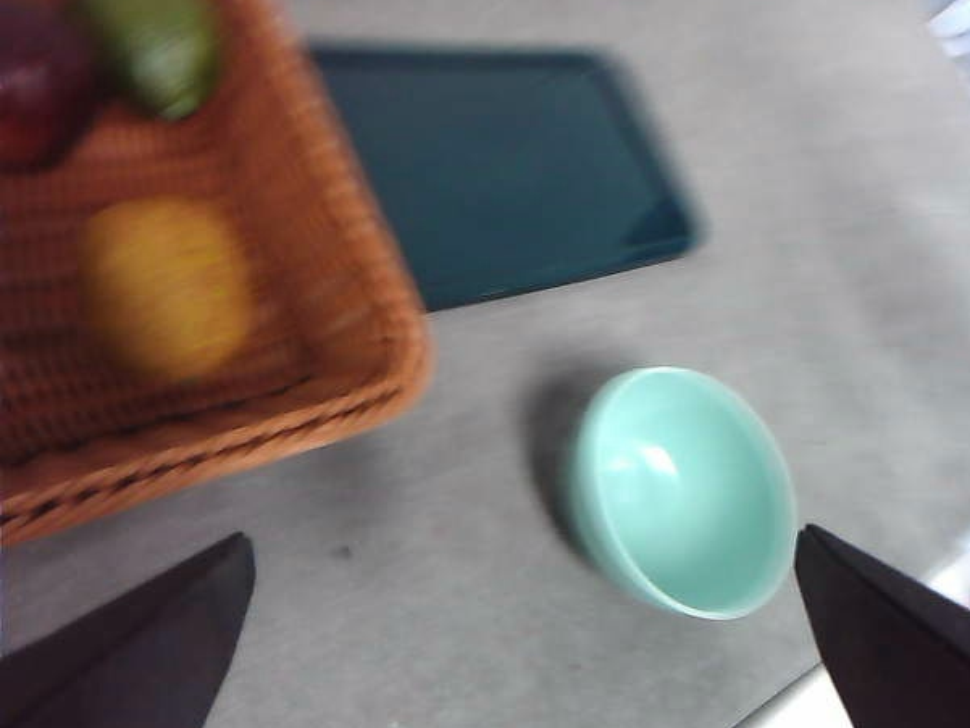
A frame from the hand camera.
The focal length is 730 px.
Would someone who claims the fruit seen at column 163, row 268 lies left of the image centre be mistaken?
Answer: no
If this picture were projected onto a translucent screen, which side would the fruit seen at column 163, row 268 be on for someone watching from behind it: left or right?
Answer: right
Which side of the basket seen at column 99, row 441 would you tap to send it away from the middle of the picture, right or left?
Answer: right
